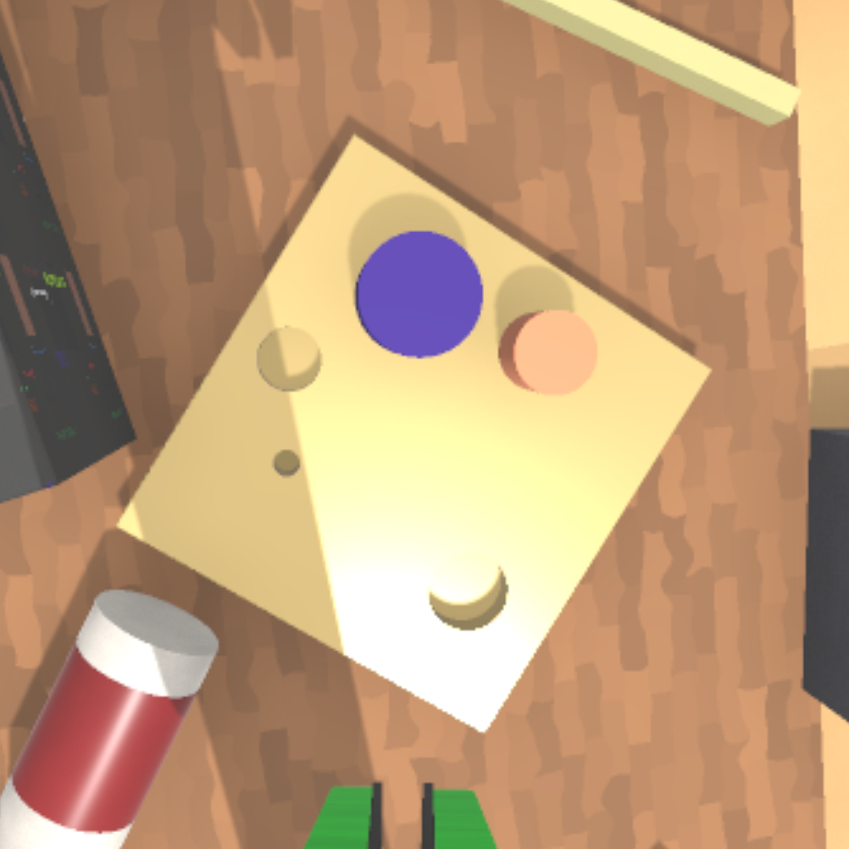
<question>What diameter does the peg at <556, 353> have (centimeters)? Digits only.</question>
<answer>2.7</answer>
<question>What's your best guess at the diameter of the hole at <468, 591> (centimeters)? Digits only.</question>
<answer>2.9</answer>
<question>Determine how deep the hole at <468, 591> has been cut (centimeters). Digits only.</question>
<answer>1.2</answer>
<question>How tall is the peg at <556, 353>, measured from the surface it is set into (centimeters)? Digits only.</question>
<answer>2.6</answer>
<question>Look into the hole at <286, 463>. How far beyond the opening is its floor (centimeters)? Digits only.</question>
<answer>1.4</answer>
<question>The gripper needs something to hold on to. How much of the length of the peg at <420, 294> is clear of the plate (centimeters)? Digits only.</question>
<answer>2.3</answer>
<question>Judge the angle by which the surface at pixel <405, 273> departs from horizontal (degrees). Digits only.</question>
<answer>0</answer>
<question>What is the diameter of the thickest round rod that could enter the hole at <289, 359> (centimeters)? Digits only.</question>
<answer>2.2</answer>
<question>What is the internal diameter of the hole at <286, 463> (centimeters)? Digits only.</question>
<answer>0.9</answer>
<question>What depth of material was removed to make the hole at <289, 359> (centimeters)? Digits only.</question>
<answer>0.8</answer>
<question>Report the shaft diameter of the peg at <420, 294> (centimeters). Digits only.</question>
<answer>4.0</answer>
